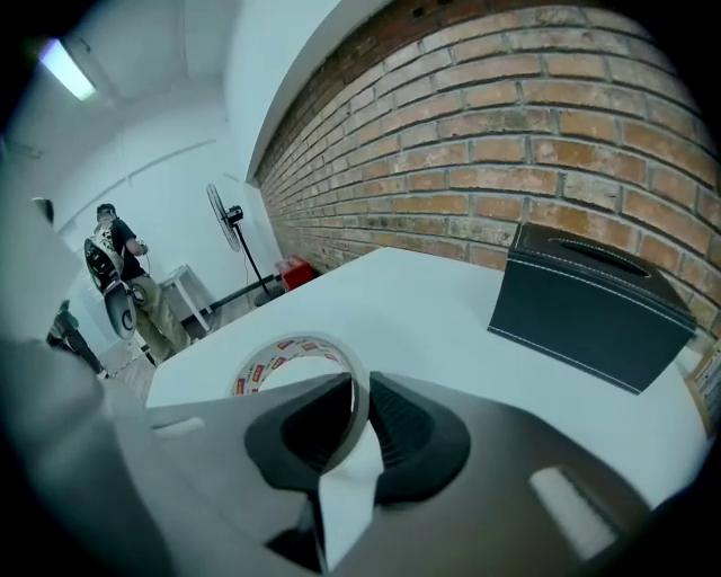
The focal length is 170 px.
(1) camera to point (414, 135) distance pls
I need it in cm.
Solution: approximately 35.5cm
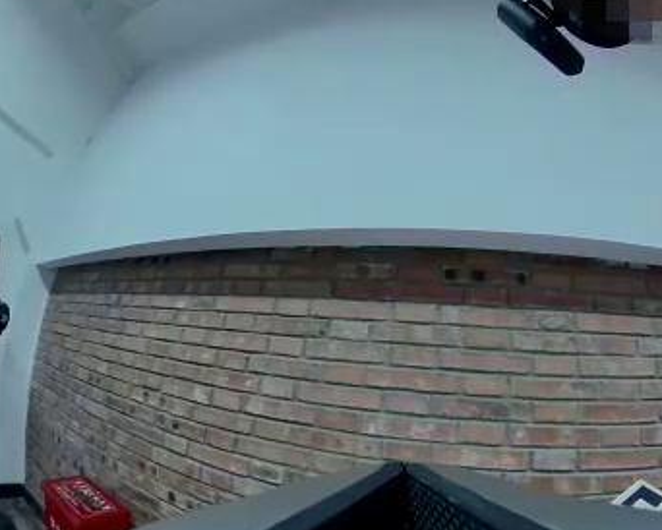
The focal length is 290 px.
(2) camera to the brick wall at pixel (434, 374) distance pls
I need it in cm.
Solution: approximately 67.3cm
